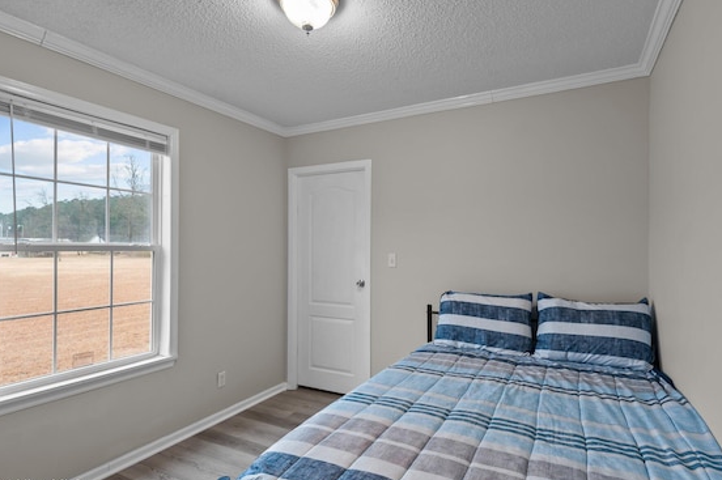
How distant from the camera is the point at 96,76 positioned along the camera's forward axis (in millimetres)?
2438

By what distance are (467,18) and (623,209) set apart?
1593 millimetres

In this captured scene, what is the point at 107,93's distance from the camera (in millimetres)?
2497

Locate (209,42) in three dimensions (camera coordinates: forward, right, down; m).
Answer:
(2.27, -0.84, -1.11)

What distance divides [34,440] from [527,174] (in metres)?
3.33

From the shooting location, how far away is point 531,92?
2785mm

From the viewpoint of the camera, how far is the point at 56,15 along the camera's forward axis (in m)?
2.03

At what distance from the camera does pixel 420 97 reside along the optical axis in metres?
3.05

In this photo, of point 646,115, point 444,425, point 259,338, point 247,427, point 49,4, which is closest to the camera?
point 444,425

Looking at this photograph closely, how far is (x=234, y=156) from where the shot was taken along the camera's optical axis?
11.0 ft

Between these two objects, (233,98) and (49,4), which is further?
(233,98)

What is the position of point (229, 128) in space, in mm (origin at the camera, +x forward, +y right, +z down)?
(3314, -1067, -912)

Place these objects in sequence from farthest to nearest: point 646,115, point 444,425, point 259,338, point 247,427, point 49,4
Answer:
point 259,338 → point 247,427 → point 646,115 → point 49,4 → point 444,425

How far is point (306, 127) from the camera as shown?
3783 millimetres

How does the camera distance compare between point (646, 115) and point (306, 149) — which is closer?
point (646, 115)

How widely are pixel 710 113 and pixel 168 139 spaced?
119 inches

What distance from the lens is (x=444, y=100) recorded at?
3.08 meters

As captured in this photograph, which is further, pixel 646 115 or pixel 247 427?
pixel 247 427

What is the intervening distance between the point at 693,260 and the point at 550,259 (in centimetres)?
116

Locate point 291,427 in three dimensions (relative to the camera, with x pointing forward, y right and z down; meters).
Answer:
(3.05, -0.52, 1.40)

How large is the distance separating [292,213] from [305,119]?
891mm

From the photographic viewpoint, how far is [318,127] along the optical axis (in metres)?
3.72

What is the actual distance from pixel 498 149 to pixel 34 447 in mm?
3321
